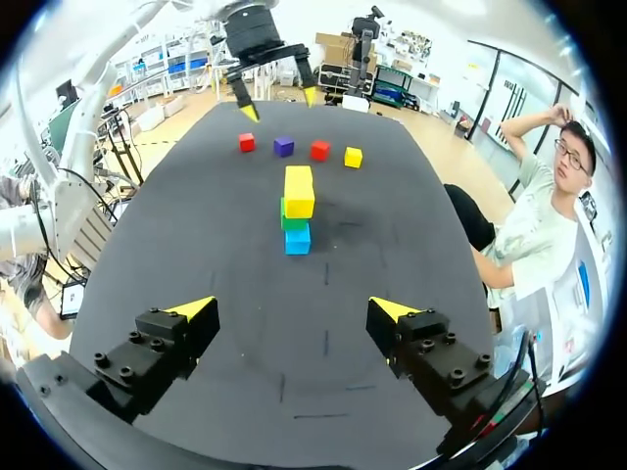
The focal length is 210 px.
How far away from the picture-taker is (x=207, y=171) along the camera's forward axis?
37.2 cm

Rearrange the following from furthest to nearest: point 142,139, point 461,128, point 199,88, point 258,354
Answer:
point 199,88 → point 461,128 → point 142,139 → point 258,354

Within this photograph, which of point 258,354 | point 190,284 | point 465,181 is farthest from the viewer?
point 465,181

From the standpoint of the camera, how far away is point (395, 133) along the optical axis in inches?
21.24

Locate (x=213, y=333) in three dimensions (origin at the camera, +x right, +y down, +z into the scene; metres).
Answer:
(-0.047, 0.056, 0.093)

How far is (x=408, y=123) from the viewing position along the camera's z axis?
7.866ft

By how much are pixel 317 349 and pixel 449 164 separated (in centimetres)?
253.0

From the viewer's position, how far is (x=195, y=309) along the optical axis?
82 millimetres

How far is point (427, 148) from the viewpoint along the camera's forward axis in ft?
6.583

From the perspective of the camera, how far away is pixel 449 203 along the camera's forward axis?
0.366 m

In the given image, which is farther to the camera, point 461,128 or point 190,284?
point 461,128

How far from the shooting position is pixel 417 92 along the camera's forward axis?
2.795m

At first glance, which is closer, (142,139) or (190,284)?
(190,284)

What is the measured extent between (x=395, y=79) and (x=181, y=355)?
413.9 centimetres

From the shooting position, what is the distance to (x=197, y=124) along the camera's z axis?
1.683 ft

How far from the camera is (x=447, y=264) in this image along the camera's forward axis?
0.273 m

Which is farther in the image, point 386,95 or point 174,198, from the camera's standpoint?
point 386,95

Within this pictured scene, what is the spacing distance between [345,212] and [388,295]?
145 millimetres

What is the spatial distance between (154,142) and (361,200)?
2.501m

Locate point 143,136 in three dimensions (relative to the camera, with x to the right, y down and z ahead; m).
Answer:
(-2.074, -1.212, 1.936)

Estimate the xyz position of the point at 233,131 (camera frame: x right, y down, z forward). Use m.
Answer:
(-0.176, -0.253, 0.479)

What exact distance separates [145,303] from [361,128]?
63.5 centimetres

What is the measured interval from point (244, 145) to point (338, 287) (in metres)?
0.340
